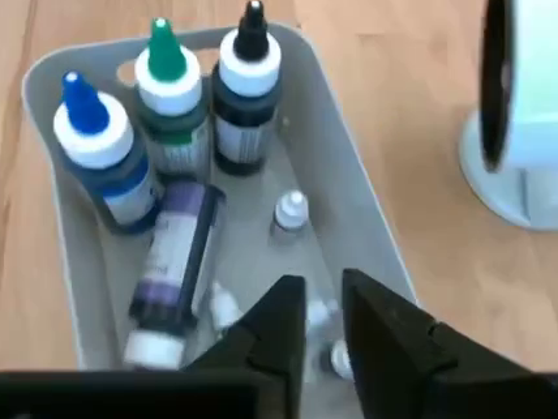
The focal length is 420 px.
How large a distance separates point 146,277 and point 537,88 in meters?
0.203

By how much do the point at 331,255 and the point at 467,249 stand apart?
97mm

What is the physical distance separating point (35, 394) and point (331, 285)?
22.4cm

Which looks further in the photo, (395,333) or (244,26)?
(244,26)

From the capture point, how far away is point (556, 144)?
19.8 centimetres

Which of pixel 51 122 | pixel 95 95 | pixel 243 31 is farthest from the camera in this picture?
pixel 51 122

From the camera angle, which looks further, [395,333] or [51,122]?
[51,122]

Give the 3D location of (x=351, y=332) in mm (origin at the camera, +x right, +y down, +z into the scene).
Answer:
(16, 27, 94)

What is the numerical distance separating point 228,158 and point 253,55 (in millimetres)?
77

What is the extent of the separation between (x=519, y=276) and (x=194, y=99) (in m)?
0.231

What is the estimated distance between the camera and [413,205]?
0.282 metres

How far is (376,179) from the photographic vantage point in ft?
0.935

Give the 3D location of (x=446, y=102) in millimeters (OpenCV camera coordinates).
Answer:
(126, -80, 317)

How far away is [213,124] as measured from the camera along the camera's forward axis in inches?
9.11

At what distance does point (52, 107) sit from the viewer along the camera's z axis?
196 mm

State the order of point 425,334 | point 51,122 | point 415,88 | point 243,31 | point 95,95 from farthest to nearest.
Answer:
point 415,88
point 51,122
point 243,31
point 95,95
point 425,334

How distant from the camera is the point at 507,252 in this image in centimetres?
27.8

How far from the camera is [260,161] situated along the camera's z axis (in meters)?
0.256

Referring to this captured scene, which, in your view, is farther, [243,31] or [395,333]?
[243,31]

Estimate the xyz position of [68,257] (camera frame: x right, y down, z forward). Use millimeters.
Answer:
(-90, 21, 182)

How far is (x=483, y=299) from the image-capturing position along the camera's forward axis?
263 millimetres

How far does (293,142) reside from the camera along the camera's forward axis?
0.865ft

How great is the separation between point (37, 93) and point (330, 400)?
21.0 centimetres
